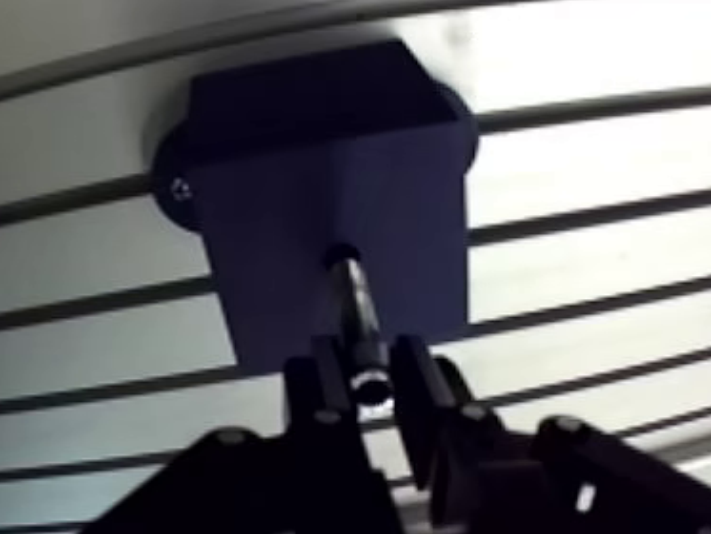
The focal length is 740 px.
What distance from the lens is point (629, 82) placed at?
0.871ft

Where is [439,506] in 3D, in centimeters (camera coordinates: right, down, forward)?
(1.8, 4.8, 14.4)

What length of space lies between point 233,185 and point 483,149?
0.393 feet

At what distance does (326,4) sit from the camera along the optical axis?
23.8cm

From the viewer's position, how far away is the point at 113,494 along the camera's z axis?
1.182 ft

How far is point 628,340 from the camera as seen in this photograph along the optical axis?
347 millimetres

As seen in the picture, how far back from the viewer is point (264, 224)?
197 millimetres

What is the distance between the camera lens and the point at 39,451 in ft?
1.098

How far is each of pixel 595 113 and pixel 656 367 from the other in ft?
0.520

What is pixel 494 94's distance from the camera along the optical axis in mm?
262

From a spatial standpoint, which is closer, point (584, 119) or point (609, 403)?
point (584, 119)

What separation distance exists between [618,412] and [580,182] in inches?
6.03

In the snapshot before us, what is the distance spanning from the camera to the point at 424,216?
204 millimetres

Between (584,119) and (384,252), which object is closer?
(384,252)

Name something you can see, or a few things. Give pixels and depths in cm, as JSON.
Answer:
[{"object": "dark blue block", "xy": [334, 195], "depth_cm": 19.6}]

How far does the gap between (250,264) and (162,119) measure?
0.078 meters

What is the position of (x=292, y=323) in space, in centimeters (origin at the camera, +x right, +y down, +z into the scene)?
(-1.9, 1.7, 21.8)

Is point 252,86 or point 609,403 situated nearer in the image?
point 252,86
